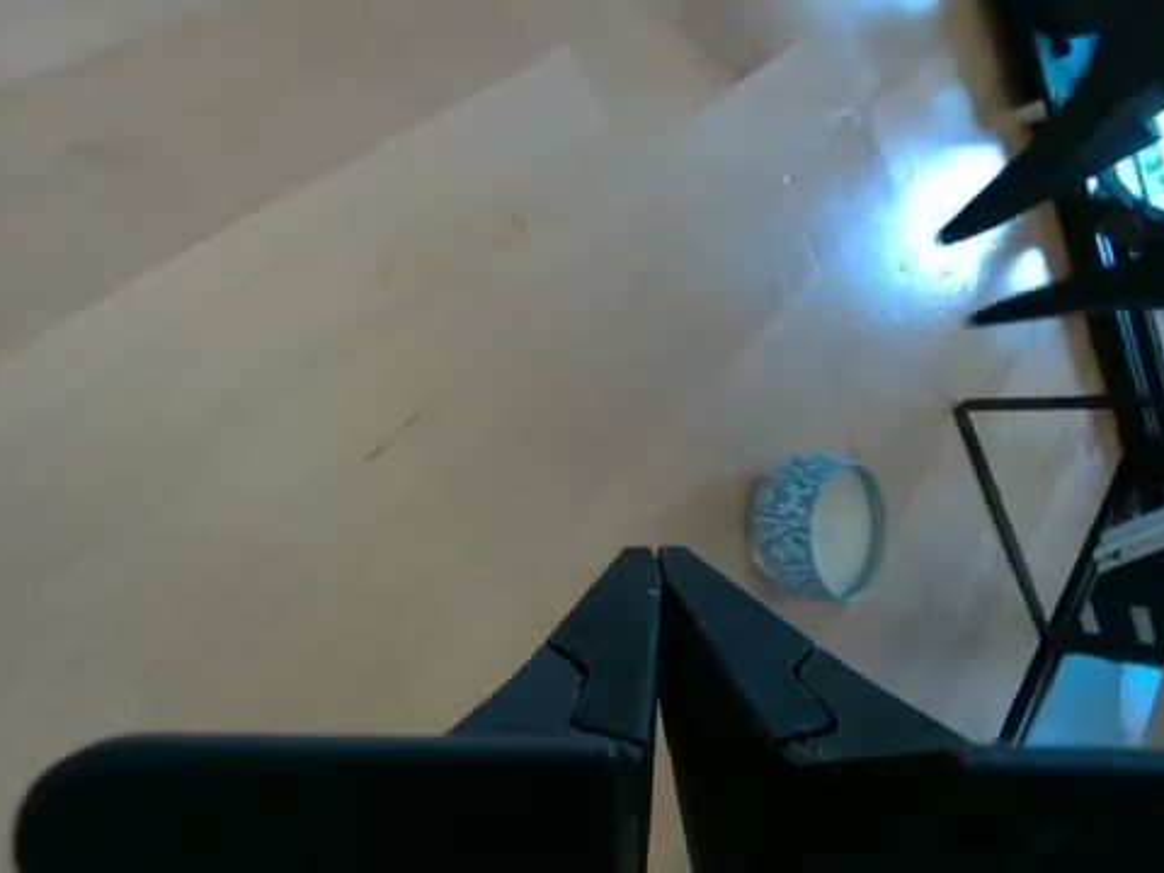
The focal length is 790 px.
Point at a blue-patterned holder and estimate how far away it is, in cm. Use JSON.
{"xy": [789, 488], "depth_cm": 32.5}
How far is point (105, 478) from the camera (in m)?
0.19
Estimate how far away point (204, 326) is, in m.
0.21
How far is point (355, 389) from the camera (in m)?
0.23
